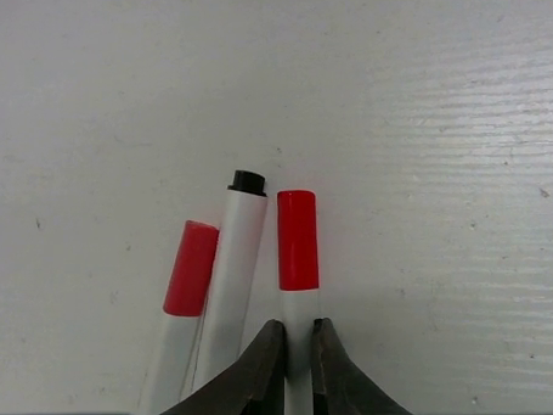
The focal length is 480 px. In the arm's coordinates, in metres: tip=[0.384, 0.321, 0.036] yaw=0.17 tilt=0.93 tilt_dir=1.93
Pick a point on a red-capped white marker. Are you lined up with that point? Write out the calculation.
Red-capped white marker: at (190, 279)
Where the gripper would land if lowered straight down: (301, 329)
Error right in the picture ≈ -0.035 m
Error up in the picture ≈ 0.016 m
Picture right, in the arm's axes = (cos(yaw), sin(yaw)) = (cos(0.17), sin(0.17)) = (0.986, 0.169)
Picture up, in the arm's axes = (-sin(yaw), cos(yaw)) = (-0.169, 0.986)
Move = error right × picture right + error up × picture up = -0.035 × (0.986, 0.169) + 0.016 × (-0.169, 0.986) = (-0.037, 0.010) m
Goal = tip + move = (0.384, 0.321) + (-0.037, 0.010) = (0.347, 0.331) m
Length of the move = √((-0.037)² + 0.010²) = 0.038 m
Lined up (within 0.02 m)? 0.038 ≥ 0.02, so no
